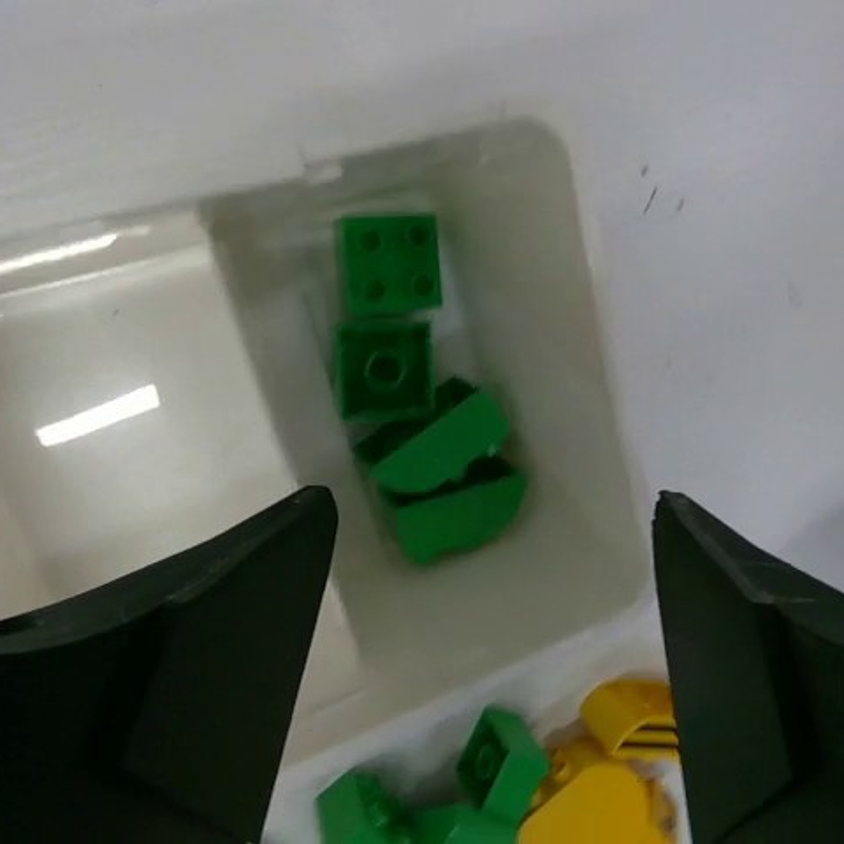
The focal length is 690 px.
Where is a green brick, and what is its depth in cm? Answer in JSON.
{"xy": [503, 763], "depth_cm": 27.1}
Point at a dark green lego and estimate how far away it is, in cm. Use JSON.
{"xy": [387, 254], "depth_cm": 22.1}
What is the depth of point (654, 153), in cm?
27.1
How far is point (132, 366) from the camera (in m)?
0.218
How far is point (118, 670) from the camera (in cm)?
7.3
